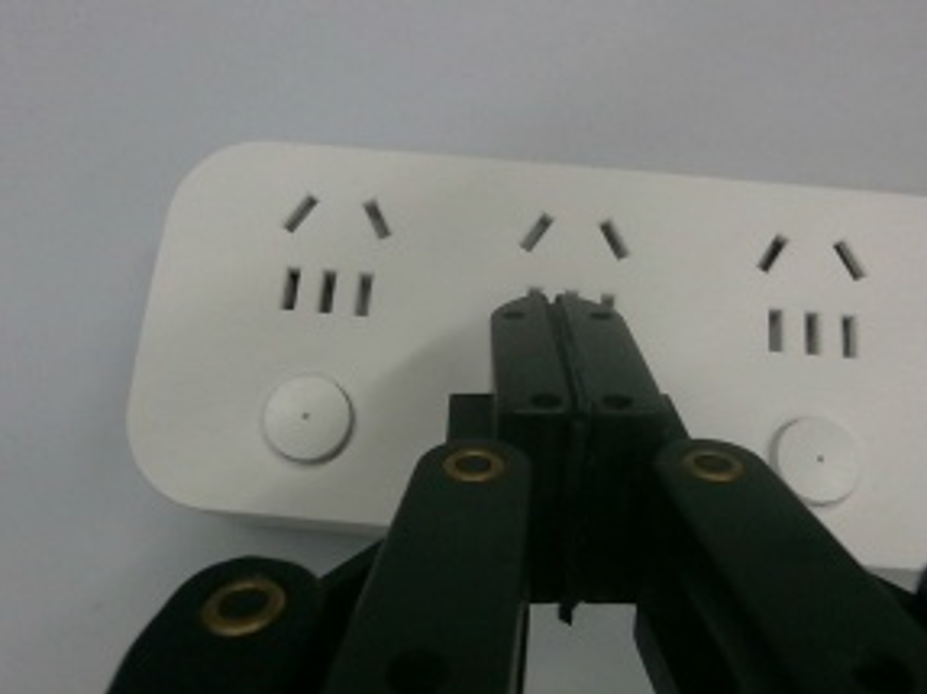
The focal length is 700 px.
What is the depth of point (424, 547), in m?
0.063
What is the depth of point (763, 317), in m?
0.122
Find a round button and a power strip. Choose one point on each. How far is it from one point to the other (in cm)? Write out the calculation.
Round button: pixel (308, 414), depth ≈ 11.6 cm
Power strip: pixel (915, 343), depth ≈ 12.1 cm
Difference across the image ≈ 10.5 cm
Depth difference = 12.1 - 11.6 = 0.5 cm
Distance = sqrt(difference across the image^2 + depth difference^2) = sqrt(10.5^2 + 0.5^2) = 10.5 cm
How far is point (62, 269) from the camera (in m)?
0.155
